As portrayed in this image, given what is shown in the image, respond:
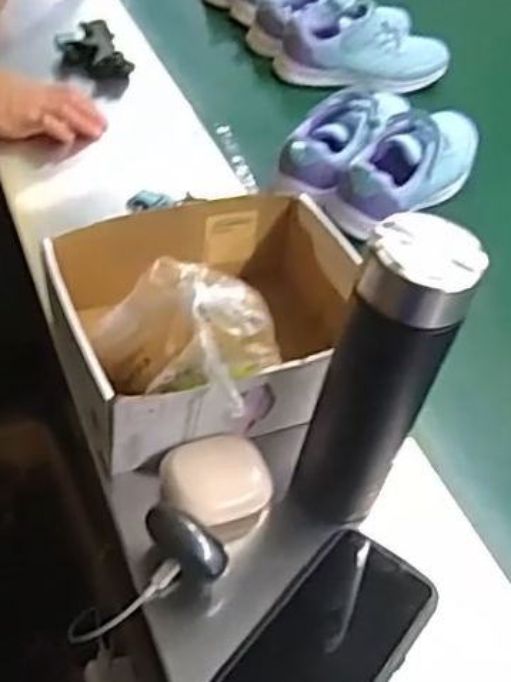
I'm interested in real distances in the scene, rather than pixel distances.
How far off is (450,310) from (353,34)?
674 mm

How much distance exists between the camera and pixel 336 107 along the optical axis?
2.878 ft

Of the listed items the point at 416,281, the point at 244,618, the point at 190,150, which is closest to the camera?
the point at 416,281

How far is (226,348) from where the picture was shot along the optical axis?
528mm

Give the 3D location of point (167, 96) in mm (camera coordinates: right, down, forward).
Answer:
(-106, -295, 966)

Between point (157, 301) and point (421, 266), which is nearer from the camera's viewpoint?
point (421, 266)

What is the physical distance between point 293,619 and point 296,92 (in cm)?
73.0

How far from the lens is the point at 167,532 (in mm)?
508

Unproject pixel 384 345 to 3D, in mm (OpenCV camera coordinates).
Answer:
(75, 3, 482)

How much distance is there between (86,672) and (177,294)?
43.5cm

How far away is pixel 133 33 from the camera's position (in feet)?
3.613

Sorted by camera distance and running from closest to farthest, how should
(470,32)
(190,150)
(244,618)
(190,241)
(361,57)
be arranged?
1. (244,618)
2. (190,241)
3. (190,150)
4. (361,57)
5. (470,32)

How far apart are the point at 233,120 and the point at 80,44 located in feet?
0.695

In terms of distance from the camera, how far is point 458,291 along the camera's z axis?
0.440 m

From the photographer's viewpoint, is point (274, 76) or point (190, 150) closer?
point (190, 150)

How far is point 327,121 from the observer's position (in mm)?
875

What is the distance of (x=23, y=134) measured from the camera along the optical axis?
32.91 inches

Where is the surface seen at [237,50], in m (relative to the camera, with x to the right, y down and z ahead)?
(-0.025, -0.391, 1.091)

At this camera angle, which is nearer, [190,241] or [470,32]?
[190,241]

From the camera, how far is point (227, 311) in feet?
1.670

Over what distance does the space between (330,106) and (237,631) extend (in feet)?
1.897

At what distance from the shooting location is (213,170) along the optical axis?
2.889 feet

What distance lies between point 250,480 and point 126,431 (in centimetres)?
10.0
